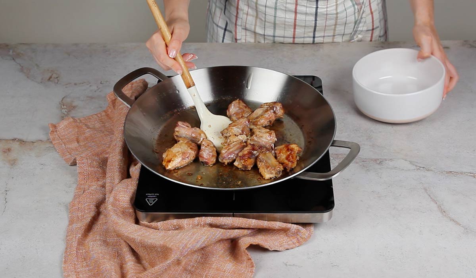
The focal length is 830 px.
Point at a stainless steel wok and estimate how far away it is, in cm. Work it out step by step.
Position in the image: (218, 96)
Endpoints: (127, 115), (359, 147)
Apparent size = √((359 − 127)² + (147 − 115)²) = 234 px
Physical size ≈ 38.4 cm
Depth = focal length × physical size ÷ apparent size = 830 × 38.4 ÷ 234 = 136.2 cm
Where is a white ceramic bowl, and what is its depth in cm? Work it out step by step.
Position in the image: (398, 85)
Endpoints: (353, 83), (442, 87)
Apparent size = √((442 − 353)² + (87 − 83)²) = 89 px
Physical size ≈ 15.5 cm
Depth = focal length × physical size ÷ apparent size = 830 × 15.5 ÷ 89 = 144.6 cm
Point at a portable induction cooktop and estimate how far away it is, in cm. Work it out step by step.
Position in the image: (239, 201)
Endpoints: (133, 204), (332, 188)
Apparent size = √((332 − 133)² + (204 − 188)²) = 200 px
Physical size ≈ 29.2 cm
Depth = focal length × physical size ÷ apparent size = 830 × 29.2 ÷ 200 = 121.2 cm
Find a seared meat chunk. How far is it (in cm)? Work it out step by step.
Position in the image: (266, 114)
Endpoints: (250, 123), (282, 107)
Apparent size = √((282 − 250)² + (123 − 107)²) = 36 px
Physical size ≈ 5.9 cm
Depth = focal length × physical size ÷ apparent size = 830 × 5.9 ÷ 36 = 136.0 cm
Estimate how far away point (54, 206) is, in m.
1.292
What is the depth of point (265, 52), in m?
1.612
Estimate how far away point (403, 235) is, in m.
1.213
